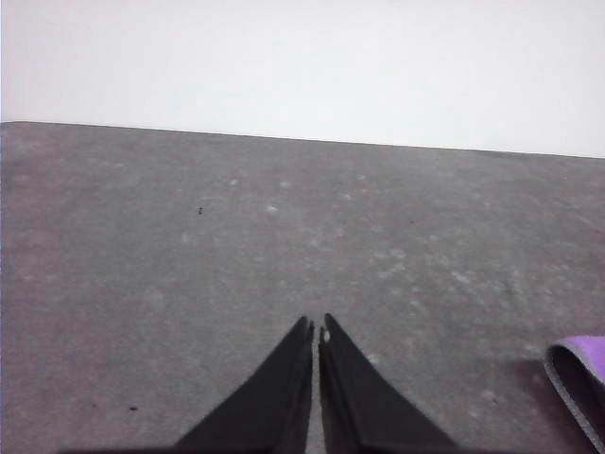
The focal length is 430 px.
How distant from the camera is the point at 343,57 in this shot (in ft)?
2.174

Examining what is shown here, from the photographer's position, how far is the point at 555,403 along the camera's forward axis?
279 mm

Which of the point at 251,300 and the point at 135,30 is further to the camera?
the point at 135,30

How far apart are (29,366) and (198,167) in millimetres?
353

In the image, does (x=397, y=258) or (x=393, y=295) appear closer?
(x=393, y=295)

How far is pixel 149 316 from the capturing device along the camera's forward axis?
1.037 ft

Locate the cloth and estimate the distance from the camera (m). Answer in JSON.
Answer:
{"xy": [578, 376], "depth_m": 0.264}

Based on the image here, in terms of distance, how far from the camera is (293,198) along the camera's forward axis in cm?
52.1

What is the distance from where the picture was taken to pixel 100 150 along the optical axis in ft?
1.950

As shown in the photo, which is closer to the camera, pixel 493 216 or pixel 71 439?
pixel 71 439

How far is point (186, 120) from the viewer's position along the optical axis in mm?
691

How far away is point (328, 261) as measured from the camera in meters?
0.404

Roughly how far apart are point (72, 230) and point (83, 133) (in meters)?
0.308

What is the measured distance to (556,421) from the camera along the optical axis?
10.49 inches

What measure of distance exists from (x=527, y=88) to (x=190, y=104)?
1.793 ft

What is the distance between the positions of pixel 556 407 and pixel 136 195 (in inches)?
17.30

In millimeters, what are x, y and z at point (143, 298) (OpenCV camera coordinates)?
(-132, 56, 333)

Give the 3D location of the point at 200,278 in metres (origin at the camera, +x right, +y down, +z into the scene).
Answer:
(-0.096, 0.044, 0.362)
